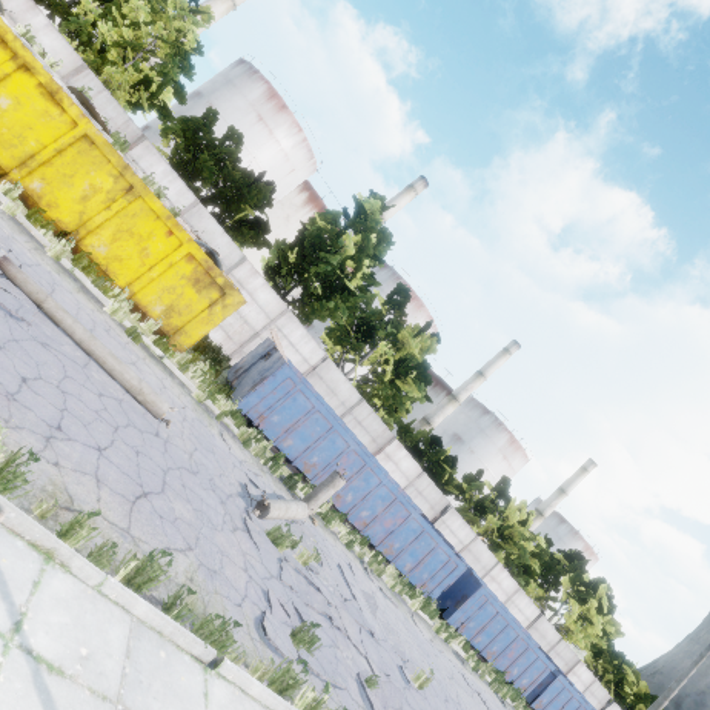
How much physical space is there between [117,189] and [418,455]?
72.7ft

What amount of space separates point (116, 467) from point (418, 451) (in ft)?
80.6

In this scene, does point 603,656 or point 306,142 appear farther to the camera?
point 306,142

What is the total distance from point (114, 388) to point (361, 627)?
7094mm

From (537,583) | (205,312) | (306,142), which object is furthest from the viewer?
(306,142)

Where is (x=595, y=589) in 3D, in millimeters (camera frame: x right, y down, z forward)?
(18823, 18258, 37077)

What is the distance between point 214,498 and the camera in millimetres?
9166

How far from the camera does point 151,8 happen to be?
21391 millimetres

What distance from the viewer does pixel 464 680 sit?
52.4ft

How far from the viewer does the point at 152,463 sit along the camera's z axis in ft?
26.5

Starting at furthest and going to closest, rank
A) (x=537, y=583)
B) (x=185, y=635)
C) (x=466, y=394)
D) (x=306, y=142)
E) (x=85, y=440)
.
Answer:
1. (x=466, y=394)
2. (x=306, y=142)
3. (x=537, y=583)
4. (x=85, y=440)
5. (x=185, y=635)

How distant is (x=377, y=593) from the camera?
1449 cm

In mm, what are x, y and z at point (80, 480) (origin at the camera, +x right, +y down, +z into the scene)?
(-3162, 1456, 6019)

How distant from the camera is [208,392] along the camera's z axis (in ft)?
44.3

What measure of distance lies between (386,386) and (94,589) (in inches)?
879

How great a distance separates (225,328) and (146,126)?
3649cm

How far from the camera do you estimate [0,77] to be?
12.3m

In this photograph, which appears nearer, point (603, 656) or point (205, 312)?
point (205, 312)

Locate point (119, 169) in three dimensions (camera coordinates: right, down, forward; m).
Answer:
(-6.09, -4.84, 13.32)

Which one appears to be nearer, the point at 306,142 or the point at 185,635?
the point at 185,635

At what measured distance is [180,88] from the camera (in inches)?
867

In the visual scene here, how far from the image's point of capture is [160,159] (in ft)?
65.7

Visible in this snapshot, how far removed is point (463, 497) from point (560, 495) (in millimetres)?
44001
